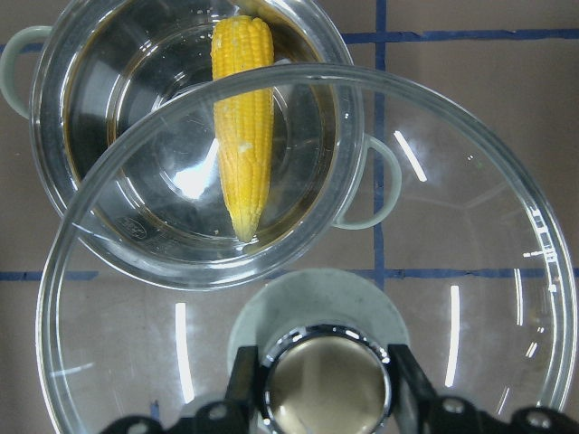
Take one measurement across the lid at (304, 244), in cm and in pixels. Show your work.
Real size ≈ 23.2 cm
Opposite edges: (51, 252), (561, 236)
Apparent size = √((561 - 51)² + (252 - 236)²) = 510 px
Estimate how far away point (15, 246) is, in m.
0.448
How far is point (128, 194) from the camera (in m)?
0.367
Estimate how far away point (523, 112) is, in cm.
41.4
